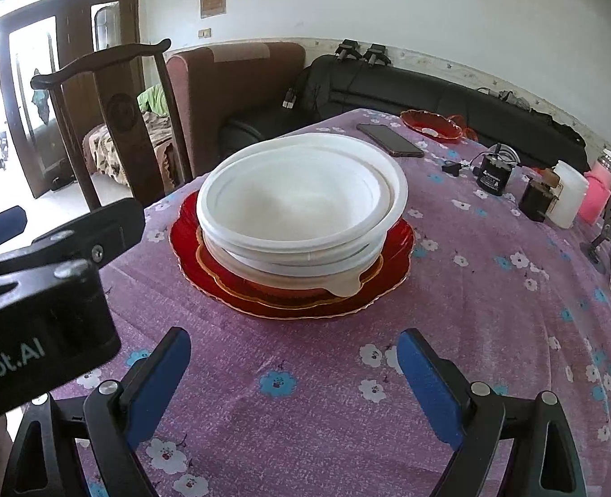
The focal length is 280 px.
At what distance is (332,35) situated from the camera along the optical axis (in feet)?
4.737

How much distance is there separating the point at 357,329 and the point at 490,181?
1.286 ft

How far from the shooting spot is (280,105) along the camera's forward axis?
1492mm

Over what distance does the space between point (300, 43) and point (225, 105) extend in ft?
2.862

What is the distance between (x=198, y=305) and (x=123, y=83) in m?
0.703

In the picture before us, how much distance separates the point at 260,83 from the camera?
4.507ft

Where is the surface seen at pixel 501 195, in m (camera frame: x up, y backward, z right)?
(0.098, -0.406, 0.359)

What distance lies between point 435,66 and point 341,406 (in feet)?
5.957

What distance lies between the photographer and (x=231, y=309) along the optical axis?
0.686 feet

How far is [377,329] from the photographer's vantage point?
0.206 m

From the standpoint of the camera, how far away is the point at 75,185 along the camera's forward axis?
6.121 feet

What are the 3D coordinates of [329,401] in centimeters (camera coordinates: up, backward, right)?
(-10.0, -16.1, 1.7)

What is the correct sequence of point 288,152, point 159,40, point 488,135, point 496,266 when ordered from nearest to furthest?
point 288,152 < point 496,266 < point 488,135 < point 159,40

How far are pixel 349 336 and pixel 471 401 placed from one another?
0.141 meters

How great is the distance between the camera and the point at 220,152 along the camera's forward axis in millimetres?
1406

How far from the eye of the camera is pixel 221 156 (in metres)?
1.413

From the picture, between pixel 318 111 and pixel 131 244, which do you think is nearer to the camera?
pixel 131 244

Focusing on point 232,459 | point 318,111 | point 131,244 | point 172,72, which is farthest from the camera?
point 318,111

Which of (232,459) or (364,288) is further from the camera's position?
(364,288)

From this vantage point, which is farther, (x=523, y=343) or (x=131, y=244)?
(x=523, y=343)

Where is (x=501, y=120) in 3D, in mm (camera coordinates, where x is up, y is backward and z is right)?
(694, -1098, 1072)

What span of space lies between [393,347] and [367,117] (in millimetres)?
601

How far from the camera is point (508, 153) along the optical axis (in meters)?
0.388
